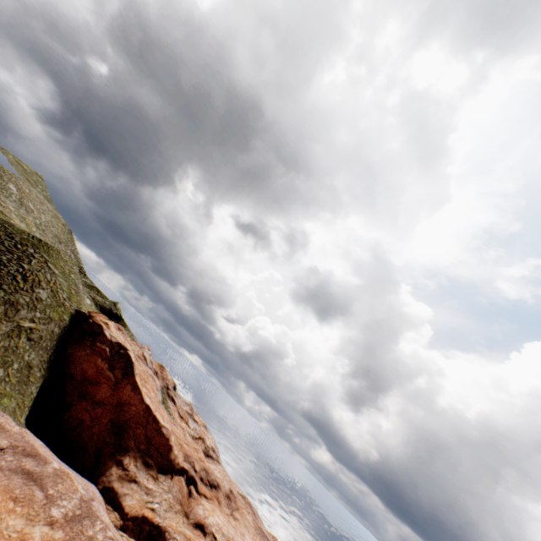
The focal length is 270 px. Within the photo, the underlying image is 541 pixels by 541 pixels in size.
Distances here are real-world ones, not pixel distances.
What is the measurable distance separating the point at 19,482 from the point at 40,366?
15554 mm

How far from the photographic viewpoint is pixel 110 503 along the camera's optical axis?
1046 inches

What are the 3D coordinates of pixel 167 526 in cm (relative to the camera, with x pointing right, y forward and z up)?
(-1038, 2733, -2583)

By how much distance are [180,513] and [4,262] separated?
3527cm

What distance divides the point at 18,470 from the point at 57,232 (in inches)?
2385

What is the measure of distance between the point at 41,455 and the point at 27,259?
2392 cm

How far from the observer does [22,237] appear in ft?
116

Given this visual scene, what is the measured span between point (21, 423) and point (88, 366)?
8837mm

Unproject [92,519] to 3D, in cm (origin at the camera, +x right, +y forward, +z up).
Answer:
(-1225, 1862, -1714)

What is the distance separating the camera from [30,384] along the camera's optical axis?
27625mm

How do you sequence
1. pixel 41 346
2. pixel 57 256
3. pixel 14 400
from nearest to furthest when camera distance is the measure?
pixel 14 400
pixel 41 346
pixel 57 256

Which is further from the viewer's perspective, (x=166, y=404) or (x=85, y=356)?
(x=166, y=404)

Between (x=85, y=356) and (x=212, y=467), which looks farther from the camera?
(x=212, y=467)

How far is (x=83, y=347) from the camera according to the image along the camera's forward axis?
3497cm

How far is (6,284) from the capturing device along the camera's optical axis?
29.4 metres

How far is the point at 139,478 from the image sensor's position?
3038cm

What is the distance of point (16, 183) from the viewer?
5631cm

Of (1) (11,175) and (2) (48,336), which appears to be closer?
(2) (48,336)

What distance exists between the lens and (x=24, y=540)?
15.1 m

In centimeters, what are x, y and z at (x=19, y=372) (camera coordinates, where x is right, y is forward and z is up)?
(-2509, 2698, -1016)

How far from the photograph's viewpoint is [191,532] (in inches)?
1206

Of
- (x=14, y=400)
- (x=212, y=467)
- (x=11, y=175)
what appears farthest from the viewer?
(x=11, y=175)

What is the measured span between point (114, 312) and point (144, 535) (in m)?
41.5
